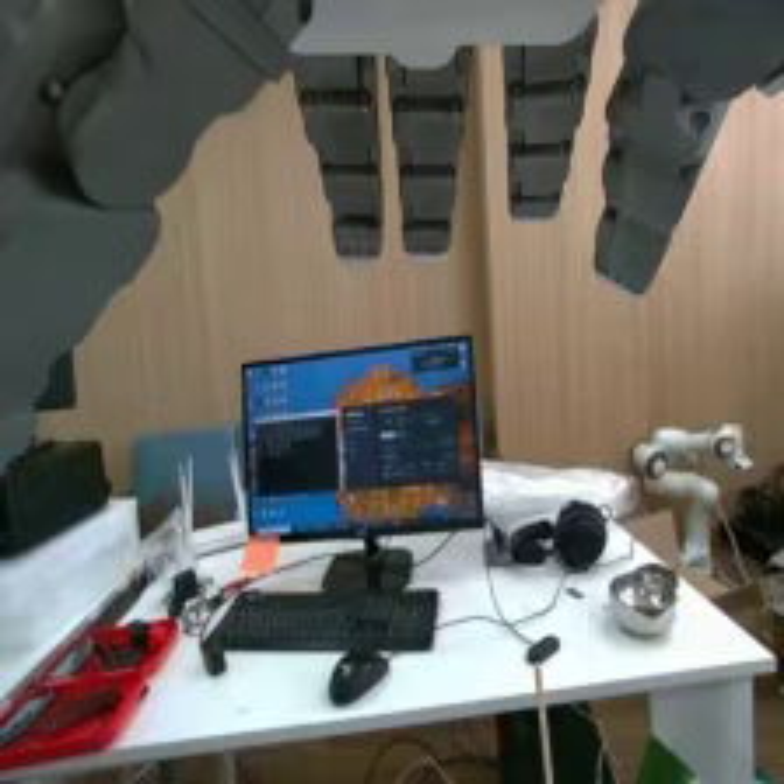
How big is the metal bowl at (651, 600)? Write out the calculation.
Actual span ≈ 11.0 cm
Edge pixels: (610, 600), (677, 600)
Apparent span = 677 - 610 = 67 px
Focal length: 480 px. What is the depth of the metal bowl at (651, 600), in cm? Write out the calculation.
Depth = focal length * actual span / apparent span = 480 * 11.0 / 67 = 78.8 cm
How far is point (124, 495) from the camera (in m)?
2.763
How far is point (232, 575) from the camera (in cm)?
121.2
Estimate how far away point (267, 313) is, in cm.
282.6
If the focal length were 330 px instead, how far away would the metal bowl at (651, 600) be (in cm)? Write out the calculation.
Depth = focal length * actual span / apparent span = 330 * 11.0 / 67 = 54.2 cm
